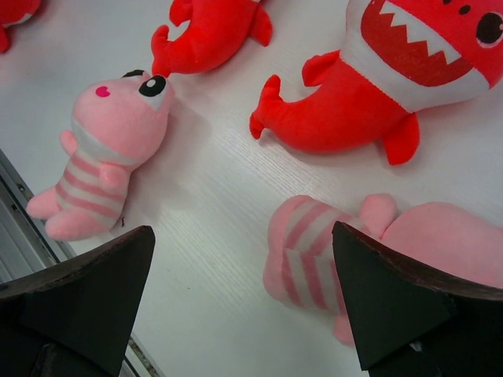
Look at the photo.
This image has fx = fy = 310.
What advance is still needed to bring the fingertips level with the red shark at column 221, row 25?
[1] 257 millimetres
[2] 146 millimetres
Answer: [1]
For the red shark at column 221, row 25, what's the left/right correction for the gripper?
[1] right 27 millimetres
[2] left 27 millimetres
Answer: [2]
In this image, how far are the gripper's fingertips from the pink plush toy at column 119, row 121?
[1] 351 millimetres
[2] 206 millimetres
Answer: [2]
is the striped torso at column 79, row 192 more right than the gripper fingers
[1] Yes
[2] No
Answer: [2]
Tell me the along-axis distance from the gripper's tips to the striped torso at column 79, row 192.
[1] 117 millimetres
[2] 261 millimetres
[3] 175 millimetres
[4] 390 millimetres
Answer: [1]
